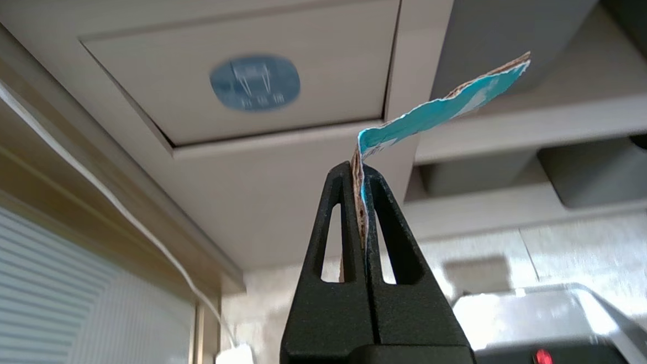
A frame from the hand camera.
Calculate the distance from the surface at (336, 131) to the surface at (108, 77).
about 10.9 inches
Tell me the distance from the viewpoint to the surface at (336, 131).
about 19.9 inches
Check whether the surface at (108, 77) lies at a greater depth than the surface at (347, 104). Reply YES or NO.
NO
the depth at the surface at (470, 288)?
about 36.4 inches
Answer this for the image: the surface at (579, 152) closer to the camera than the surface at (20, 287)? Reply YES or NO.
NO
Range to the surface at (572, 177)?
about 35.6 inches
